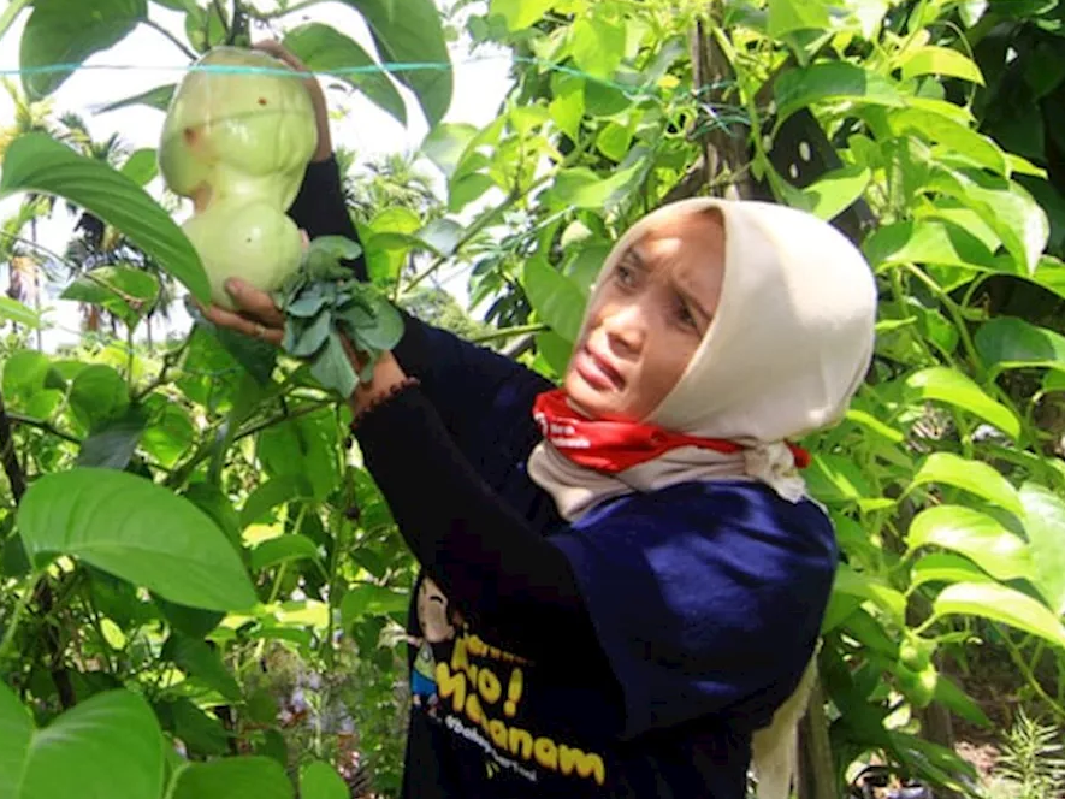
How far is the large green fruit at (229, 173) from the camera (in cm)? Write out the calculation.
Opposite edges: (224, 47), (224, 301)
True span ≈ 14.4 cm
Apparent span = 301 - 47 = 254 px
Focal length ≈ 1230 px
Depth = focal length * true span / apparent span = 1230 * 14.4 / 254 = 69.7 cm
